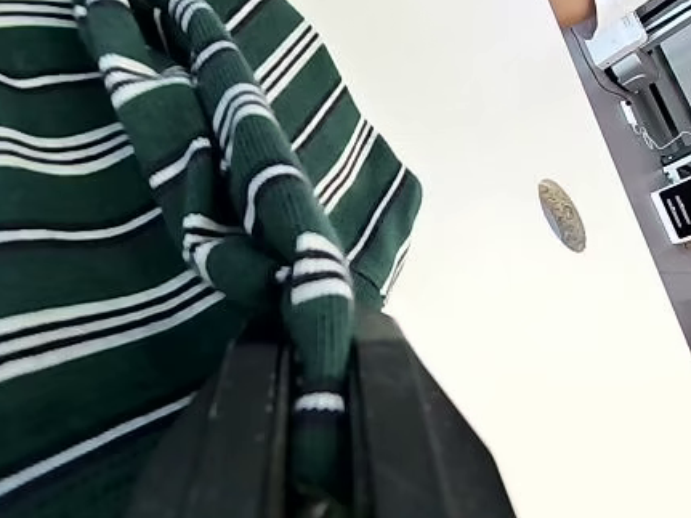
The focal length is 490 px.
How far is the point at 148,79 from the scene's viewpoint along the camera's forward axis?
107mm

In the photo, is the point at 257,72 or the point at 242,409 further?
the point at 257,72

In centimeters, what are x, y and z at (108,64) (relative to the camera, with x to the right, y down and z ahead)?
(-5.2, -4.2, 10.6)

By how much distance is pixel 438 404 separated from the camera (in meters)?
0.066

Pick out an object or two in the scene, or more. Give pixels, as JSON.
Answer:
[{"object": "plain white table", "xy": [517, 321]}, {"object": "dark screen", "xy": [690, 207]}, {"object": "round cable cap", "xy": [560, 214]}]

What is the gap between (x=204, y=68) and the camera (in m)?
0.113

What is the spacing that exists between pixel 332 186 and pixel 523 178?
7.18 inches

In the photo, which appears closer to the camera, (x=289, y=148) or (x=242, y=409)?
(x=242, y=409)

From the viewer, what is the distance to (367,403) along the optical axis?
0.064 metres

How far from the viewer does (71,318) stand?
104mm

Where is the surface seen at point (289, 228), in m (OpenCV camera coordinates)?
(-0.010, -0.005, 0.086)

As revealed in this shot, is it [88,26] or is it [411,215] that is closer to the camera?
[88,26]

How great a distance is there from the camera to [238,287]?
0.298 feet

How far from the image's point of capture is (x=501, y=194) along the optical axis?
28.1cm

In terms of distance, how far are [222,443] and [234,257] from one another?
0.130 ft

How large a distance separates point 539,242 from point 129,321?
0.813ft

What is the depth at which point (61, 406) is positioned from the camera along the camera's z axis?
9.9 centimetres

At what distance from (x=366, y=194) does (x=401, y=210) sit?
0.018m
